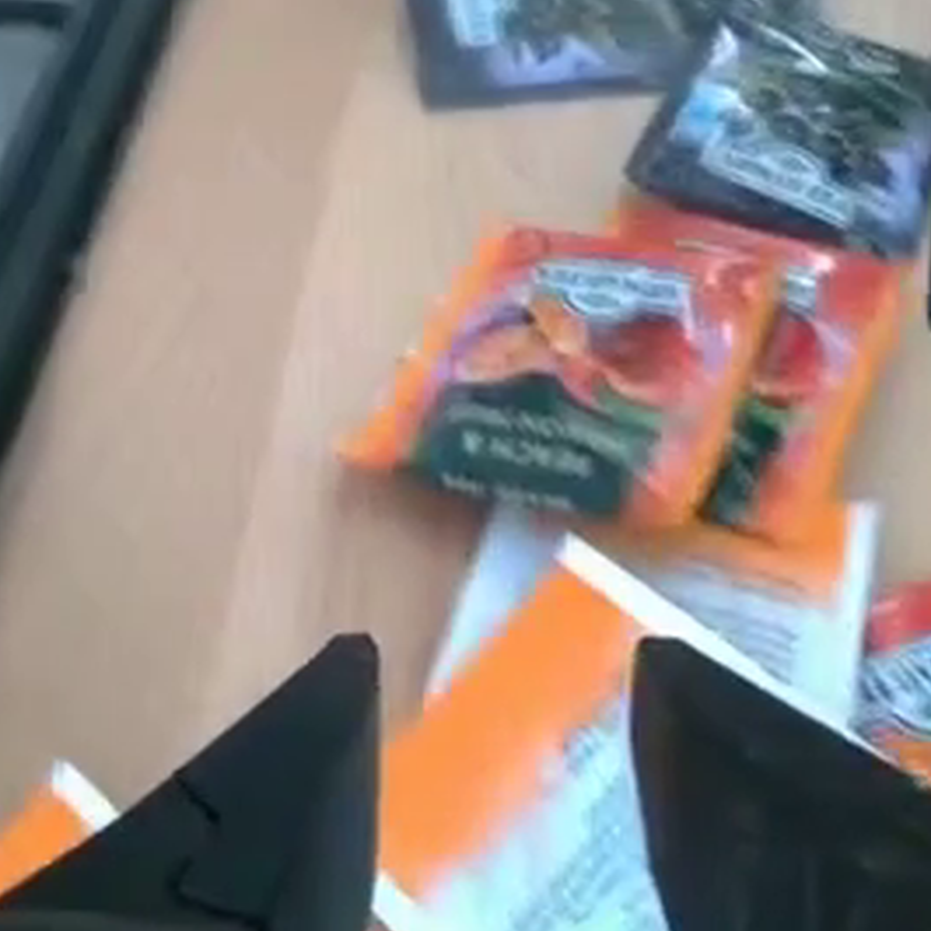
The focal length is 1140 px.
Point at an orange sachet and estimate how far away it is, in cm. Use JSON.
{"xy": [561, 393], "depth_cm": 21.0}
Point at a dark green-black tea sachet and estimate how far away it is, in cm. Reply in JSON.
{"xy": [547, 19], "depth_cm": 27.5}
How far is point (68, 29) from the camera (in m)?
0.280
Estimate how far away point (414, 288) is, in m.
0.238
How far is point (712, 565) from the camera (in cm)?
19.4
